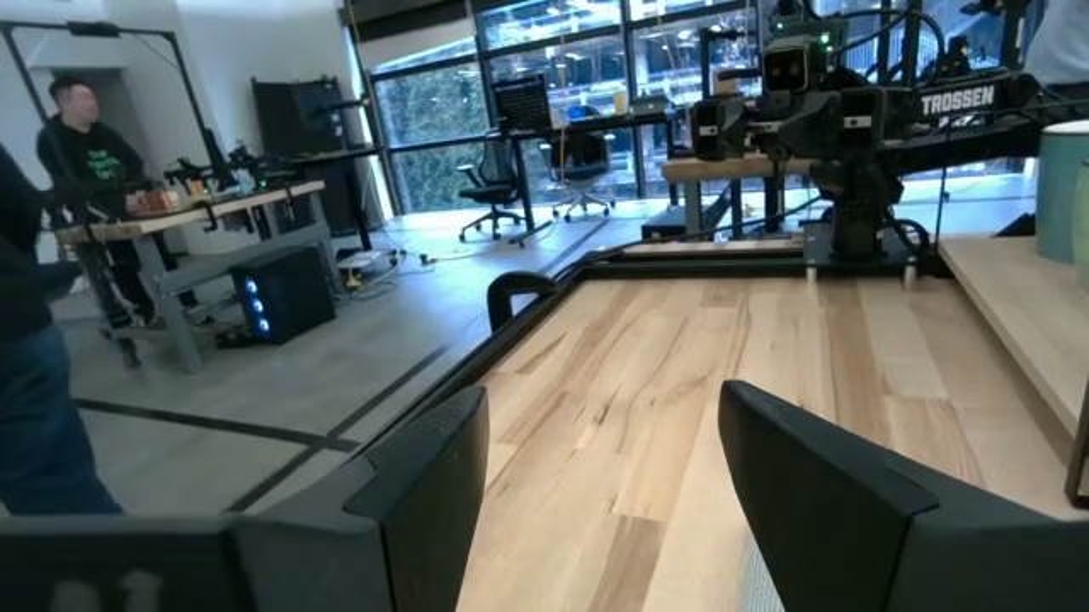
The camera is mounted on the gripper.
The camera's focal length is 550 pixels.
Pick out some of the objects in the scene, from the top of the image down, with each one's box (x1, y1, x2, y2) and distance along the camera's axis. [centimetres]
1. black computer monitor: [492, 75, 551, 131]; 430.4 cm
2. black desk: [505, 110, 677, 243]; 405.4 cm
3. black office chair: [458, 133, 522, 241]; 489.1 cm
4. black office chair: [548, 133, 616, 221]; 470.2 cm
5. black desk: [288, 146, 379, 252]; 402.7 cm
6. wooden workbench: [56, 180, 325, 245]; 276.0 cm
7. black computer tower: [641, 206, 686, 240]; 254.1 cm
8. black computer tower: [231, 246, 335, 345]; 327.8 cm
9. wooden workbench: [458, 279, 1077, 612]; 37.5 cm

